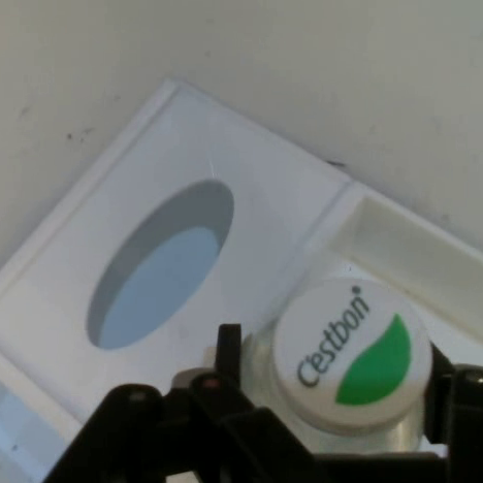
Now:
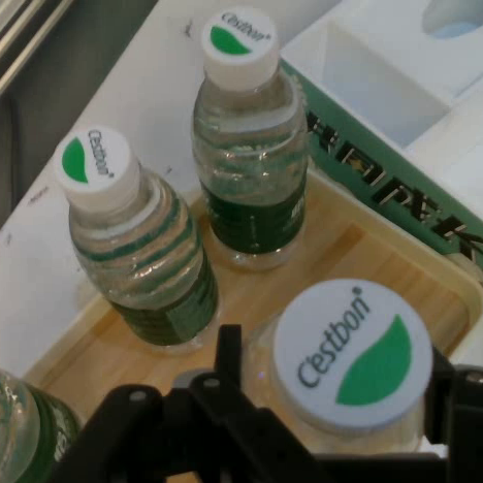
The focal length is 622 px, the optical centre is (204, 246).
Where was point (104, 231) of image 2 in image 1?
out of view
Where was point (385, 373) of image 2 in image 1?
moved
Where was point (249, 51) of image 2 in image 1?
out of view
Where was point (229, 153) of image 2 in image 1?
out of view
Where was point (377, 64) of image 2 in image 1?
[28, 405]
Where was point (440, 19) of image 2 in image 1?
[143, 262]
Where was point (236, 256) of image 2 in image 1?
out of view
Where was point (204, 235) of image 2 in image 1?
out of view
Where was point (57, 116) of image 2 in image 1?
out of view
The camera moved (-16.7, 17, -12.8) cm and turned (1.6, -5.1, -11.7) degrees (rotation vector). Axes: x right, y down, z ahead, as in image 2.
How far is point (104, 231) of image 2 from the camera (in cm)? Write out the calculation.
In image 1: out of view, so can't triangulate
Depth: about 26.4 cm
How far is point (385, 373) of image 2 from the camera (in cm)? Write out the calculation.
In image 1: it moved, so can't triangulate
Depth: about 14.5 cm
